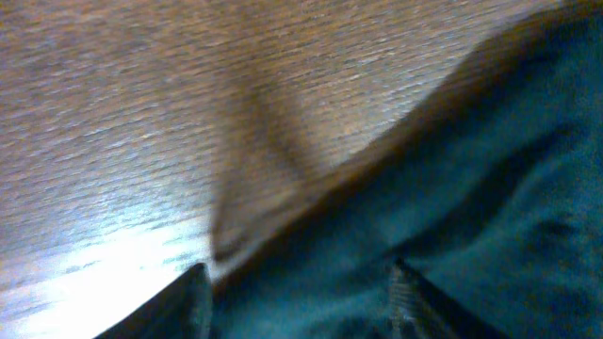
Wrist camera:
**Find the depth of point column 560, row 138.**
3.8 inches.

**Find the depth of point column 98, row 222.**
3.8 inches.

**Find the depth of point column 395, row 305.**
3.5 inches.

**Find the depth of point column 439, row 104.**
3.6 inches.

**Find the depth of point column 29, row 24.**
3.0 inches.

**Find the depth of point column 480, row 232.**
4.2 inches.

